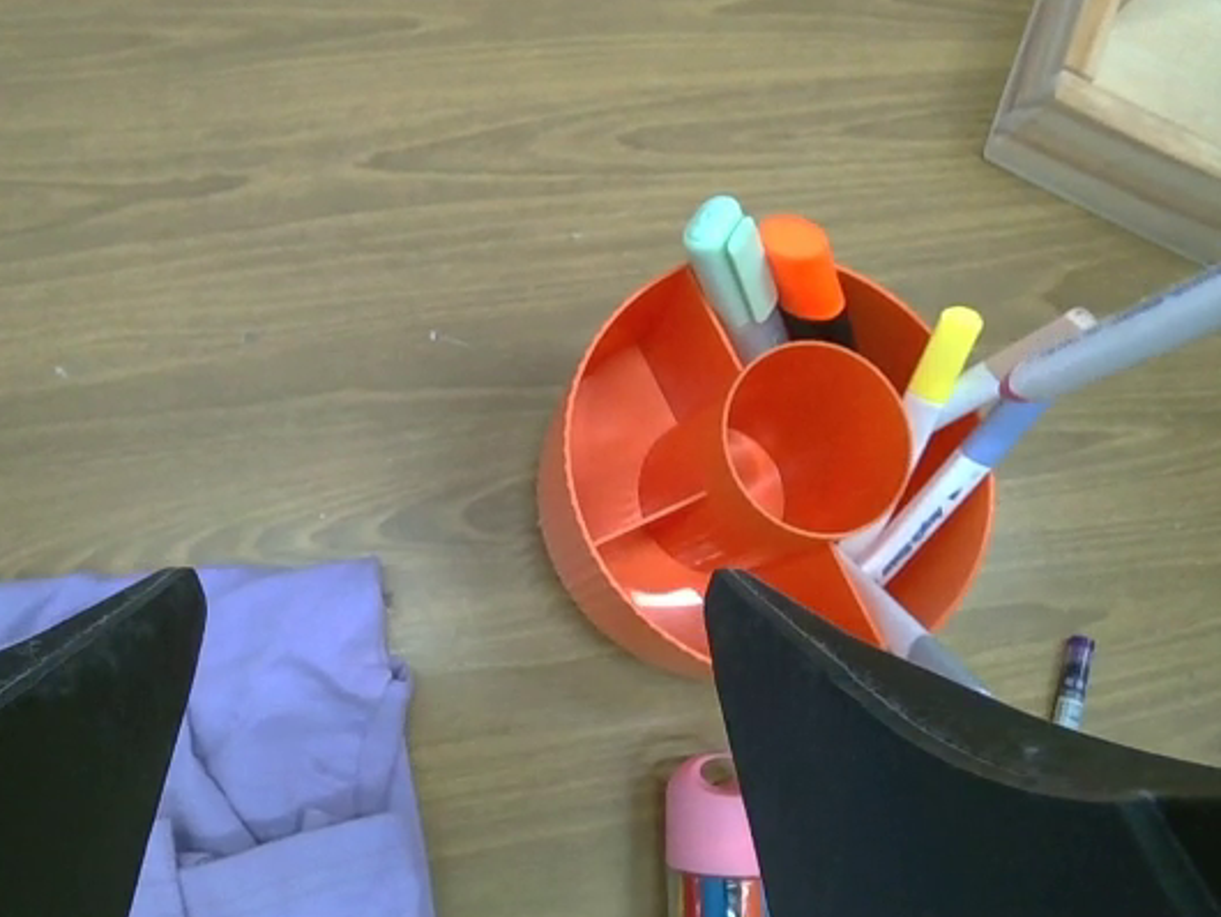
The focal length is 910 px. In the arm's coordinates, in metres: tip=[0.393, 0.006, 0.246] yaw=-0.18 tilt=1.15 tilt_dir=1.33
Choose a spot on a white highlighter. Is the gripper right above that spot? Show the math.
White highlighter: at (1007, 420)
Going straight down, the gripper lands at: (413, 673)
Gap right in the image ≈ 0.188 m
Gap up in the image ≈ 0.073 m
Image right, in the arm's axes = (cos(yaw), sin(yaw)) = (cos(-0.18), sin(-0.18)) = (0.984, -0.179)
Image up, in the arm's axes = (-sin(yaw), cos(yaw)) = (0.179, 0.984)
Move = gap right · image right + gap up · image up = 0.188 · (0.984, -0.179) + 0.073 · (0.179, 0.984) = (0.198, 0.038) m
Target = tip + move = (0.393, 0.006) + (0.198, 0.038) = (0.591, 0.044) m
Distance to move = √(0.198² + 0.038²) = 0.202 m
Lined up (within 0.02 m)? 0.202 ≥ 0.02, so no
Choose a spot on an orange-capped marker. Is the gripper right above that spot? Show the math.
Orange-capped marker: at (798, 249)
Going straight down, the gripper lands at: (413, 673)
Gap right in the image ≈ 0.118 m
Gap up in the image ≈ 0.125 m
Image right, in the arm's axes = (cos(yaw), sin(yaw)) = (cos(-0.18), sin(-0.18)) = (0.984, -0.179)
Image up, in the arm's axes = (-sin(yaw), cos(yaw)) = (0.179, 0.984)
Move = gap right · image right + gap up · image up = 0.118 · (0.984, -0.179) + 0.125 · (0.179, 0.984) = (0.138, 0.102) m
Target = tip + move = (0.393, 0.006) + (0.138, 0.102) = (0.531, 0.108) m
Distance to move = √(0.138² + 0.102²) = 0.172 m
Lined up (within 0.02 m)? 0.172 ≥ 0.02, so no
